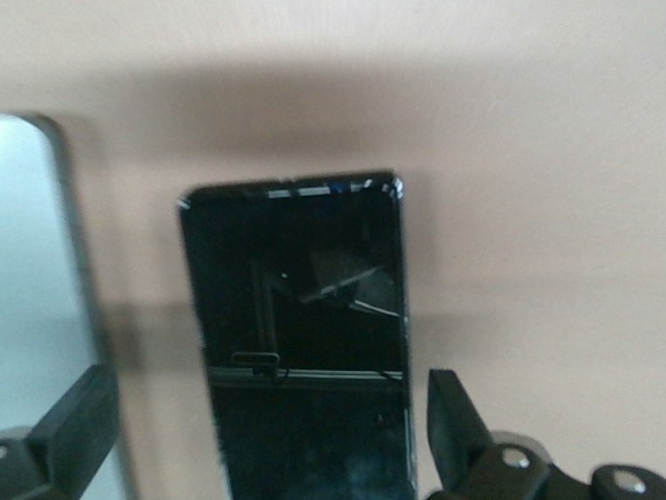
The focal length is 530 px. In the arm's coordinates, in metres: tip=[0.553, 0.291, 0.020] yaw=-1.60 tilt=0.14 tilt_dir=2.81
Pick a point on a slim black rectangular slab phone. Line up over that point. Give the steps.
Slim black rectangular slab phone: at (298, 324)
Going straight down, the gripper lands at: (280, 369)
Error right in the picture ≈ 0.007 m
Error up in the picture ≈ 0.017 m
Picture right, in the arm's axes = (cos(yaw), sin(yaw)) = (cos(-1.60), sin(-1.60)) = (-0.029, -1.000)
Picture up, in the arm's axes = (-sin(yaw), cos(yaw)) = (1.000, -0.029)
Move = error right × picture right + error up × picture up = 0.007 × (-0.029, -1.000) + 0.017 × (1.000, -0.029) = (0.017, -0.007) m
Goal = tip + move = (0.553, 0.291) + (0.017, -0.007) = (0.570, 0.284) m
Distance to move = √(0.017² + (-0.007)²) = 0.018 m
Lined up before moving (within 0.02 m)? 0.018 < 0.02, so yes
